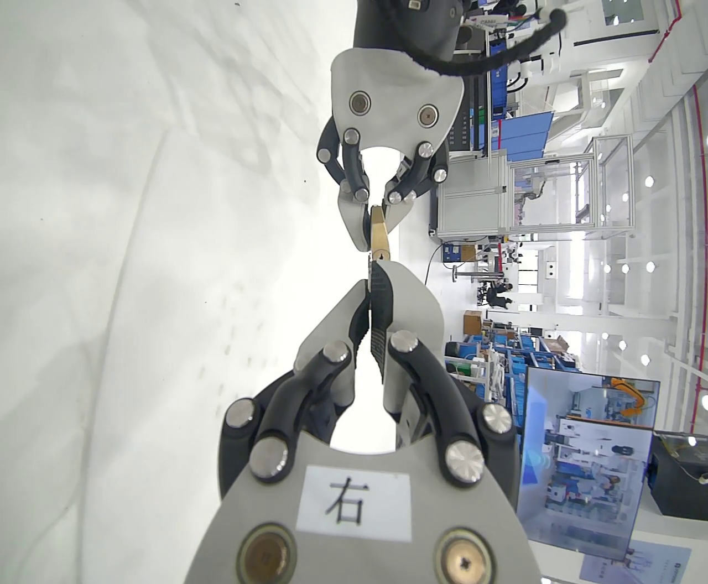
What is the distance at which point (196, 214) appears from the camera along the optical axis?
17.6cm

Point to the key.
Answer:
[368, 270]

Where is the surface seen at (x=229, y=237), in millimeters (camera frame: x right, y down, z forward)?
(-95, -29, 197)

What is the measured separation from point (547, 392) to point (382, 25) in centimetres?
241.5

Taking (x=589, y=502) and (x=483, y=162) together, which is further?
(x=483, y=162)

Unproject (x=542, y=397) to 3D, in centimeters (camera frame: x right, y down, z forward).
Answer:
(137.6, 90.3, 186.1)

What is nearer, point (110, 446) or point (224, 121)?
point (110, 446)

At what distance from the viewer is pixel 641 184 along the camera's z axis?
16.411ft

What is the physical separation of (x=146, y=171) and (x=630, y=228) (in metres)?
3.686

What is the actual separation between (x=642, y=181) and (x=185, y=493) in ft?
26.265

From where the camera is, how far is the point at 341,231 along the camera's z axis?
1.059ft

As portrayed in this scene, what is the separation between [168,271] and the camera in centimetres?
16.1

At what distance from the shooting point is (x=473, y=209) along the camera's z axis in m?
3.081

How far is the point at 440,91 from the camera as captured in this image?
0.143 metres

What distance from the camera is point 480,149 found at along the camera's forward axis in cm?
265.5

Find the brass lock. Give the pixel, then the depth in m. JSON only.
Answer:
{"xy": [379, 236], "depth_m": 0.172}

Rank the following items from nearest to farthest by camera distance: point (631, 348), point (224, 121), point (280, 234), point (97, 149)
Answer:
point (97, 149) → point (224, 121) → point (280, 234) → point (631, 348)

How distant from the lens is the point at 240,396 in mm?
202

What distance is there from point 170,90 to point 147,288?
5.03 inches
